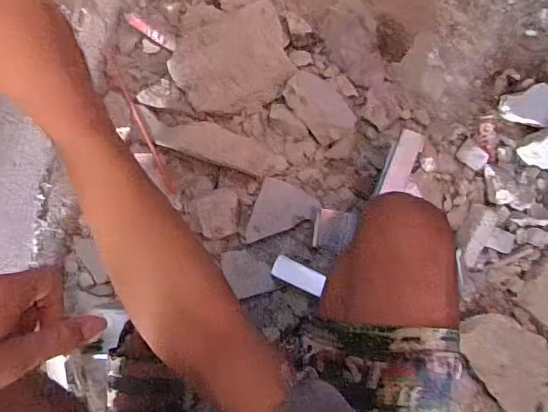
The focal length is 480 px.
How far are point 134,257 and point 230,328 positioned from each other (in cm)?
8.9

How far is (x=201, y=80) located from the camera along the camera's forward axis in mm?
785

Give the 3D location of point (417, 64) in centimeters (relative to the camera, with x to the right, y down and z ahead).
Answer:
(25.7, -25.3, 85.2)

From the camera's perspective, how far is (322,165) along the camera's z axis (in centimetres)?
80.8

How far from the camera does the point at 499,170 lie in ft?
2.600

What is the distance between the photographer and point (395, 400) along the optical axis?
443 mm

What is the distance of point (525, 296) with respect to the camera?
0.781 m

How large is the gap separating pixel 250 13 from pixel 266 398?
61.7 centimetres

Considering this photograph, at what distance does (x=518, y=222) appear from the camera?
2.615ft

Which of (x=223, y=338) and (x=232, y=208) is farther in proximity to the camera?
(x=232, y=208)

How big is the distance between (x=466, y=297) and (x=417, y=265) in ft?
1.280

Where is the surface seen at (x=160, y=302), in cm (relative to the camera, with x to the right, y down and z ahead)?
(-8.5, 7.2, 36.4)

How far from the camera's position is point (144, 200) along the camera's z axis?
354 millimetres

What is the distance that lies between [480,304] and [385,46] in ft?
1.531

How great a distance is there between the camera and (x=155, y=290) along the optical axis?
14.24 inches

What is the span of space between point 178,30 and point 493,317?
693 millimetres

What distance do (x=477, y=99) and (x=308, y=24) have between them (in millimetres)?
327

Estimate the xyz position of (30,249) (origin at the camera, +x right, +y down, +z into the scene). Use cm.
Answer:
(-33.0, 5.9, 66.5)

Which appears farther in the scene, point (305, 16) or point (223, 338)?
point (305, 16)

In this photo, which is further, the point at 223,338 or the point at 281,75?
the point at 281,75

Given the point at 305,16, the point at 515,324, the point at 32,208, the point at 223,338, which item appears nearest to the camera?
the point at 223,338

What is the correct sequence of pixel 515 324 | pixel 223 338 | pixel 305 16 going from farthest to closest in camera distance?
1. pixel 305 16
2. pixel 515 324
3. pixel 223 338

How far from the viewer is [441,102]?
829mm
